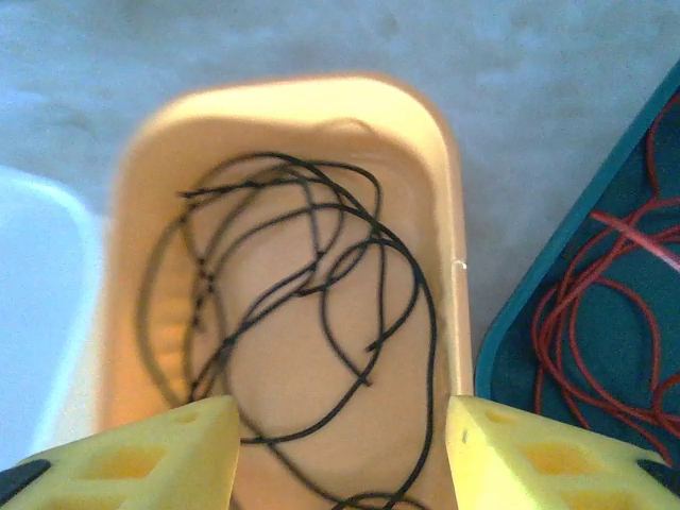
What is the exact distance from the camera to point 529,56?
0.808 feet

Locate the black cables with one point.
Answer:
(308, 287)

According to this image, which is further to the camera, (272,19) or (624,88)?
(272,19)

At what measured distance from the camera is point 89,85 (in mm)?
297

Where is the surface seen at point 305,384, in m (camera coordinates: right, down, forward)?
(-0.019, 0.069, 0.233)

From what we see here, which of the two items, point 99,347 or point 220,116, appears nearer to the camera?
point 99,347

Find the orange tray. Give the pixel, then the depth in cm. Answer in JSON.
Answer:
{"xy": [455, 244], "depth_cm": 17.1}

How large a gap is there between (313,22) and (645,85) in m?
0.202

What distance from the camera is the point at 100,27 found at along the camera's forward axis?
0.304m

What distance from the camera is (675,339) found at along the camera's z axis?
0.206m

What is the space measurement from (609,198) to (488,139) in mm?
72

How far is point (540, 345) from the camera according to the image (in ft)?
0.680

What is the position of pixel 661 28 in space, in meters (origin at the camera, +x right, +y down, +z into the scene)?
(0.183, -0.132, 0.236)

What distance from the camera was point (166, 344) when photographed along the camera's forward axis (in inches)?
8.91

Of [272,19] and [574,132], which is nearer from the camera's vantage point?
[574,132]

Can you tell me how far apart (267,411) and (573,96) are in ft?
0.823

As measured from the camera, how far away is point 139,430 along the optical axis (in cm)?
7.3

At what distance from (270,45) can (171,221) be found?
138mm

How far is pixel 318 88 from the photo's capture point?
0.198m
